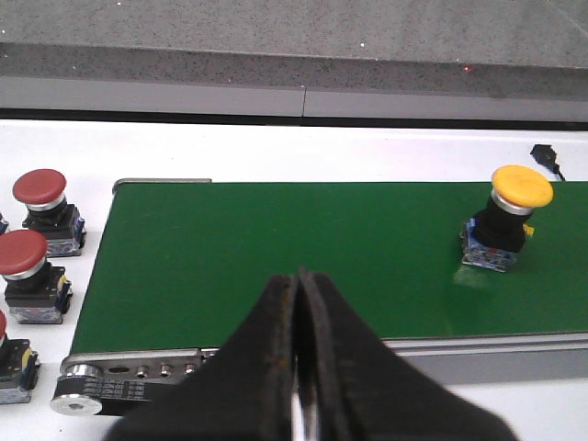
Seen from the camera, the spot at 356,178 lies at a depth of 51 cm.
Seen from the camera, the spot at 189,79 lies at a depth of 51 cm.
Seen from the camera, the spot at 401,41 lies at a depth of 54 cm.
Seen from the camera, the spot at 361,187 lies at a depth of 39 cm.
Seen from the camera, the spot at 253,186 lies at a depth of 38 cm.
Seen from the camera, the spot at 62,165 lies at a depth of 48 cm.
